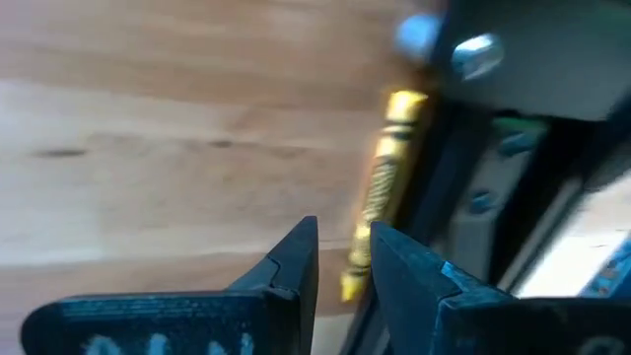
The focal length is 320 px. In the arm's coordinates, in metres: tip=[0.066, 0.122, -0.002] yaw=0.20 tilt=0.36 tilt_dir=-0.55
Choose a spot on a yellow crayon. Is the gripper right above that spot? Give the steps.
Yellow crayon: at (384, 187)
Where the gripper would land: (339, 206)
Gap right in the image ~ 0.017 m
Gap up in the image ~ 0.007 m
Image right, in the arm's axes = (cos(yaw), sin(yaw)) = (cos(0.20), sin(0.20)) = (0.980, 0.199)
Image up, in the arm's axes = (-sin(yaw), cos(yaw)) = (-0.199, 0.980)
Move = gap right * image right + gap up * image up = 0.017 * (0.980, 0.199) + 0.007 * (-0.199, 0.980) = (0.015, 0.010) m
New position = tip + move = (0.066, 0.122) + (0.015, 0.010) = (0.081, 0.132) m
Length of the move = sqrt(0.015**2 + 0.010**2) = 0.018 m
Lined up (within 0.02 m)? 0.018 < 0.02, so yes
